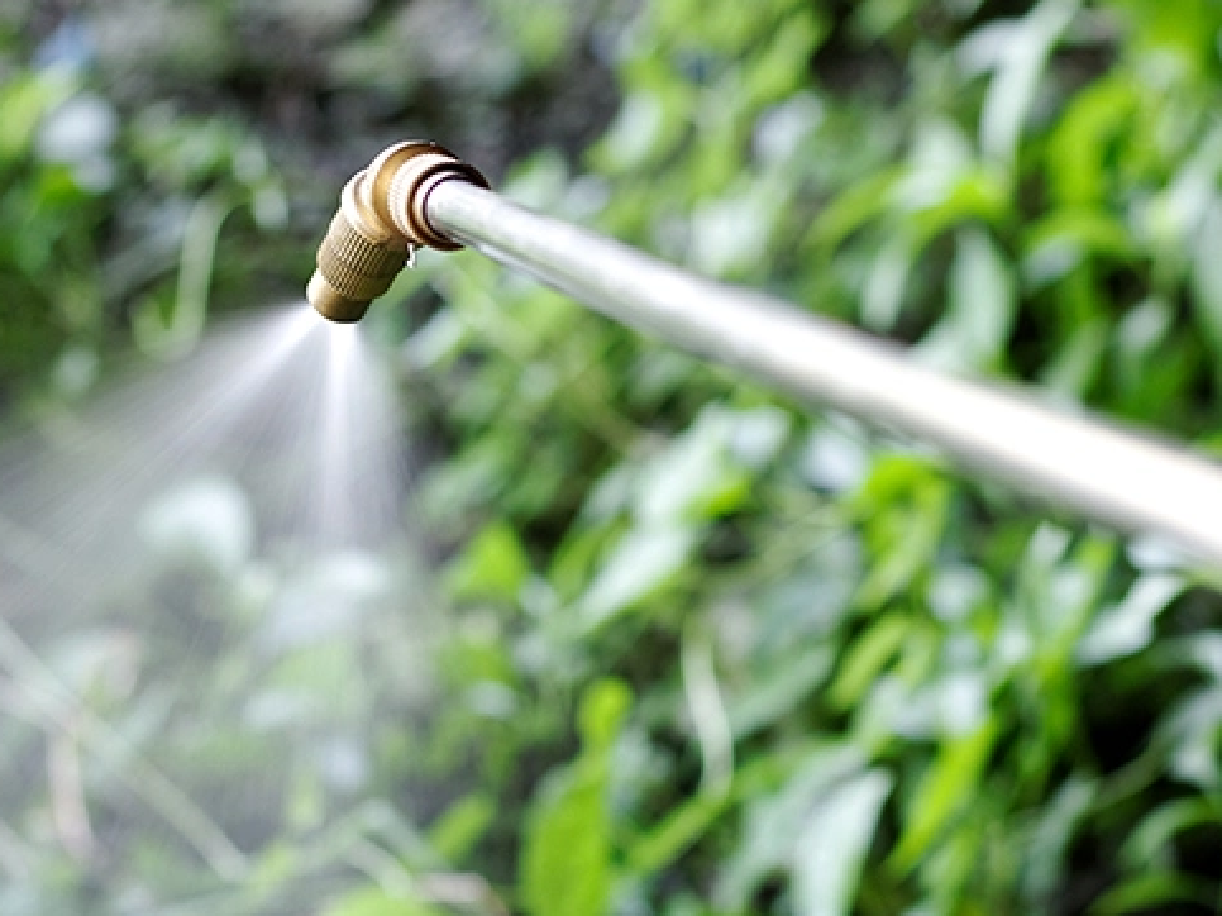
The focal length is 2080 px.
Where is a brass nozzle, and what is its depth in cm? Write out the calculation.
Location: (380, 229)
Endpoints: (320, 312), (441, 148)
Apparent span = √((441 - 320)² + (312 - 148)²) = 204 px
Physical span ≈ 4.1 cm
Distance = focal length · physical span / apparent span = 2080 · 4.1 / 204 = 41.8 cm
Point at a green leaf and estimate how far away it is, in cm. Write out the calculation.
Location: (944, 790)
Endpoints: (896, 869), (993, 717)
Apparent span = √((993 - 896)² + (869 - 717)²) = 180 px
Physical span ≈ 5.2 cm
Distance = focal length · physical span / apparent span = 2080 · 5.2 / 180 = 60.1 cm
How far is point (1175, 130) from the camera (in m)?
0.78
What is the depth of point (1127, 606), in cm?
63.4
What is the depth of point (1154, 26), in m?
0.78
